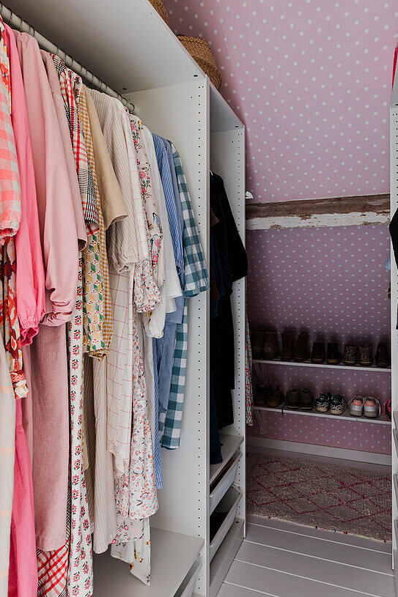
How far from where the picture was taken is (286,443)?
3.28 m

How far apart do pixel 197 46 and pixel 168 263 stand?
962 mm

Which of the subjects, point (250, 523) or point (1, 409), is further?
point (250, 523)

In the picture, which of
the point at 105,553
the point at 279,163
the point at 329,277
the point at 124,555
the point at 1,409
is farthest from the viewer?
the point at 329,277

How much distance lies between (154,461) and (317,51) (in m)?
1.70

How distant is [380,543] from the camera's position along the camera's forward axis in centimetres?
211

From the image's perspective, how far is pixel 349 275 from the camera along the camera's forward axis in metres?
2.70

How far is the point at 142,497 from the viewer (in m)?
1.23

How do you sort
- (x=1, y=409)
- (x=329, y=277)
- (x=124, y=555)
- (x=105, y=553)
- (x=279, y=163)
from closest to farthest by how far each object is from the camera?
(x=1, y=409)
(x=124, y=555)
(x=105, y=553)
(x=279, y=163)
(x=329, y=277)

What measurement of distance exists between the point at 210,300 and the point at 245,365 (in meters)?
0.66

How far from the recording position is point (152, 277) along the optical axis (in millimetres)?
1240

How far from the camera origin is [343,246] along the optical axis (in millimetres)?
2557

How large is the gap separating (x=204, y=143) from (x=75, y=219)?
0.89m

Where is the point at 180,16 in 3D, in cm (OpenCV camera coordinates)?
(-8, -122, 181)

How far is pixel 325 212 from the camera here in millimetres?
2300

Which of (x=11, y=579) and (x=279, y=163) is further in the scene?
(x=279, y=163)

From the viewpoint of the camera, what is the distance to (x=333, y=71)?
1.78 m

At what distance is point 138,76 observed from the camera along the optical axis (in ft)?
5.08

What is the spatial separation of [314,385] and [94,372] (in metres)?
2.40

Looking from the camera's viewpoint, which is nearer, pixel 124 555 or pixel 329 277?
pixel 124 555

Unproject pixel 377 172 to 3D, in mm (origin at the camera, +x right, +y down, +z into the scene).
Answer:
(908, -640, 2105)

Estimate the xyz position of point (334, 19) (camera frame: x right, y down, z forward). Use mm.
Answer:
(535, -1103, 1624)

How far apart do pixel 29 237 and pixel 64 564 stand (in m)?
0.70
